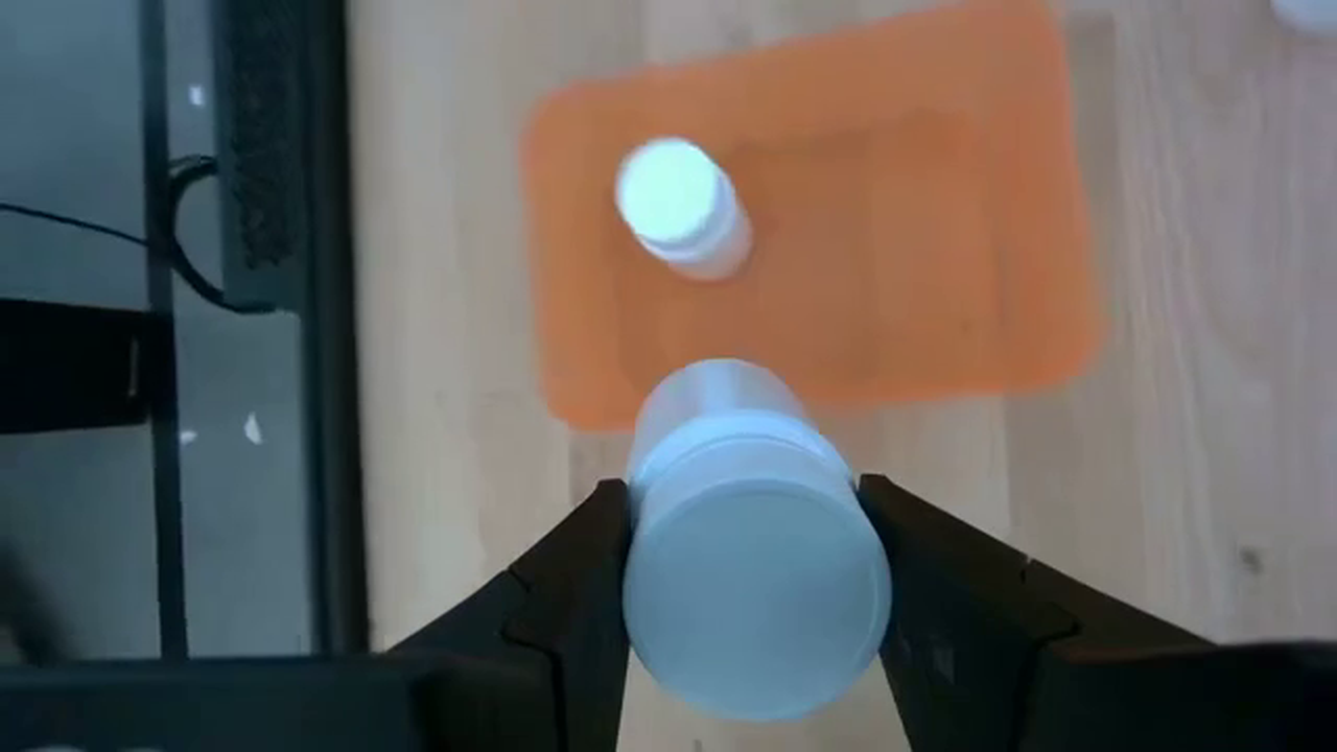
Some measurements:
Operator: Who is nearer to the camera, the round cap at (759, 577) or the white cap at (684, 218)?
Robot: round cap
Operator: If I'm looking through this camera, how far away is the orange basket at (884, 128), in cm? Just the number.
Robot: 26.8
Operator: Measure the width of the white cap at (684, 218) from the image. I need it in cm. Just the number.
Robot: 3.6
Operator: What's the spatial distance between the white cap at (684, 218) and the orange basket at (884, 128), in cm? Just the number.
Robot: 10.1
